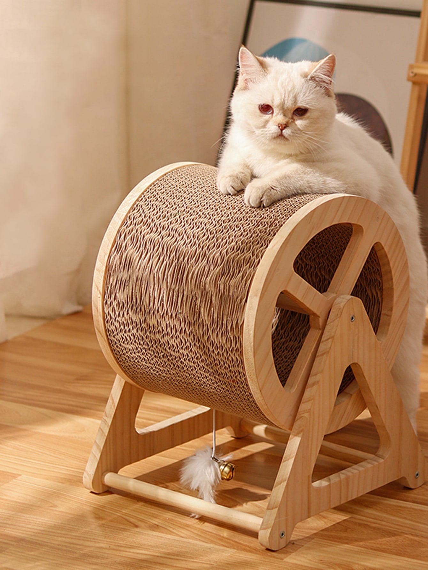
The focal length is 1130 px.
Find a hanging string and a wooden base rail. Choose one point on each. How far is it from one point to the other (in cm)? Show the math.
Hanging string: at (214, 434), depth ≈ 149.4 cm
Wooden base rail: at (182, 501), depth ≈ 140.0 cm
Difference in the image plane ≈ 8.1 cm
Depth difference = 149.4 − 140.0 = 9.4 cm
Straight-line distance = √(difference in the image plane² + depth difference²) = √(8.1² + 9.4²) = 12.4 cm
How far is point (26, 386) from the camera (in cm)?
182.7
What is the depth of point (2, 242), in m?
2.05
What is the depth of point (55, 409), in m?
1.74
